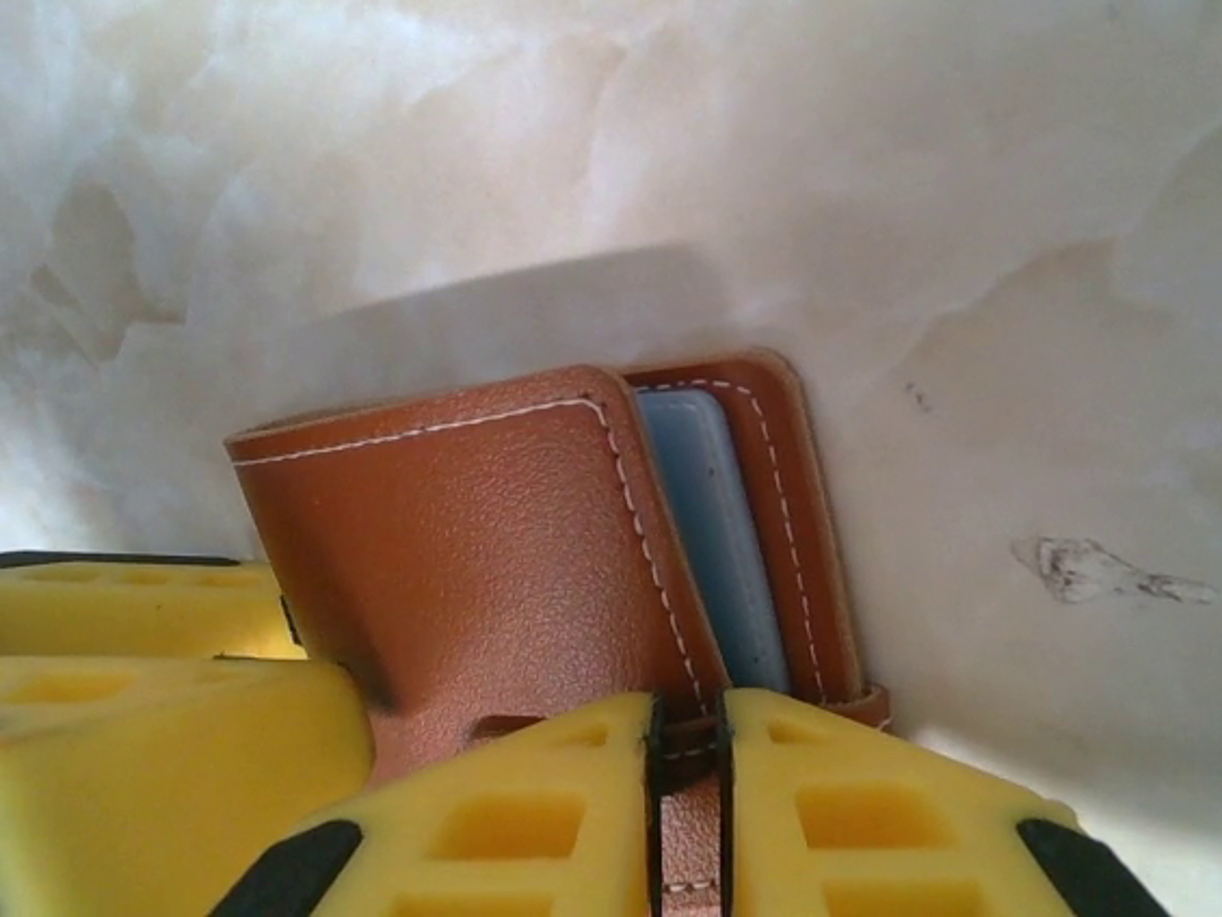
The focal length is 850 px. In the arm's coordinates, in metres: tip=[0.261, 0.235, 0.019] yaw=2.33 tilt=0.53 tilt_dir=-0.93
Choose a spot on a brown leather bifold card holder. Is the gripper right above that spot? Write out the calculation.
Brown leather bifold card holder: pixel (517, 550)
Spot straight below the gripper: (693, 728)
Error right in the image ≈ -0.020 m
Error up in the image ≈ 0.018 m
Image right, in the arm's axes = (cos(yaw), sin(yaw)) = (cos(2.33), sin(2.33)) = (-0.688, 0.725)
Image up, in the arm's axes = (-sin(yaw), cos(yaw)) = (-0.725, -0.688)
Move = error right × image right + error up × image up = -0.020 × (-0.688, 0.725) + 0.018 × (-0.725, -0.688) = (0.001, -0.027) m
Target = tip + move = (0.261, 0.235) + (0.001, -0.027) = (0.262, 0.208) m
Distance to move = √(0.001² + (-0.027)²) = 0.027 m
Lined up (within 0.02 m)? 0.027 ≥ 0.02, so no
